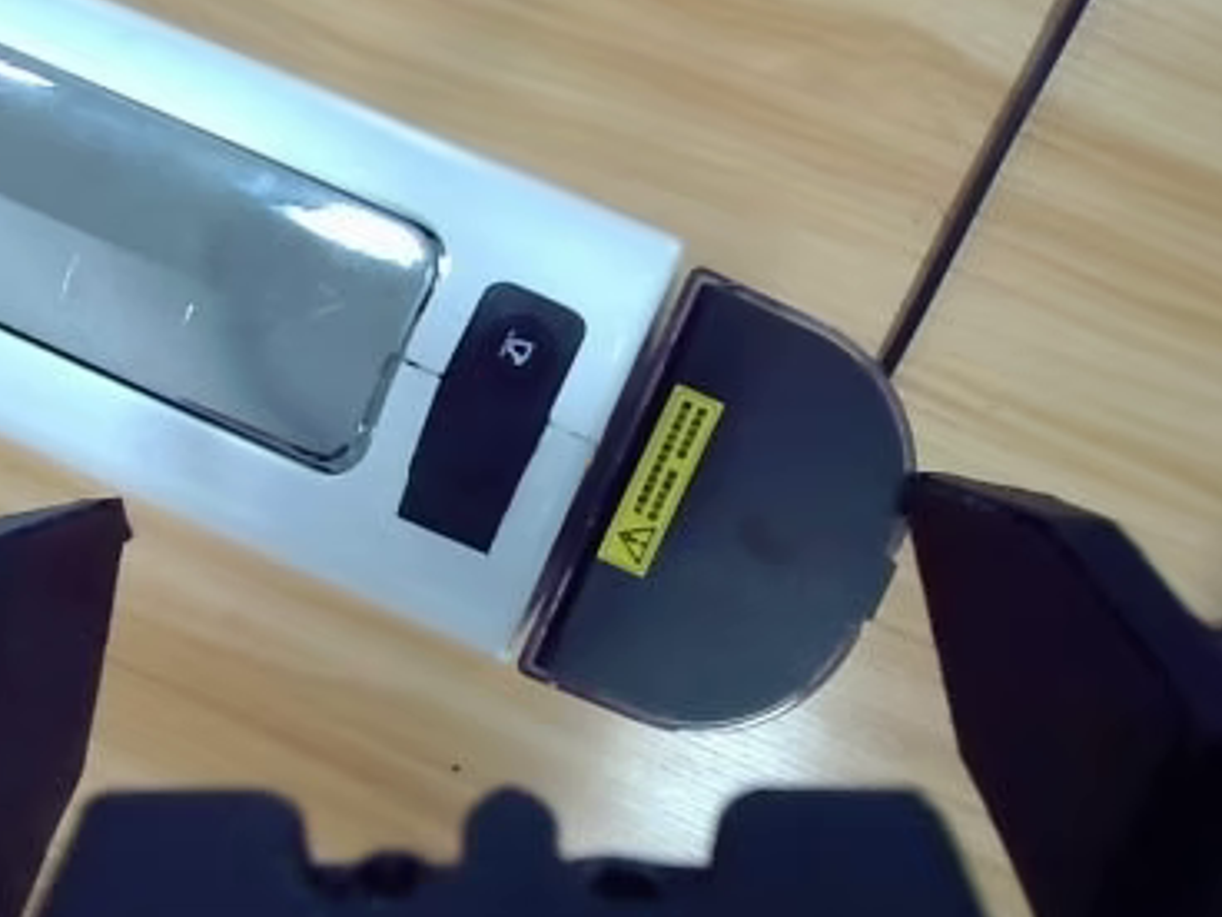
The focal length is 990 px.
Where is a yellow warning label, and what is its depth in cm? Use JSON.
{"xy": [669, 473], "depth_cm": 23.2}
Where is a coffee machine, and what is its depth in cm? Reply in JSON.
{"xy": [217, 350], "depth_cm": 18.7}
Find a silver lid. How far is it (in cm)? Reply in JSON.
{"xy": [31, 214], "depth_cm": 18.8}
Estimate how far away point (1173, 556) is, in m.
0.384
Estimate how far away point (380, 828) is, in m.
0.413
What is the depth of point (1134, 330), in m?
0.381
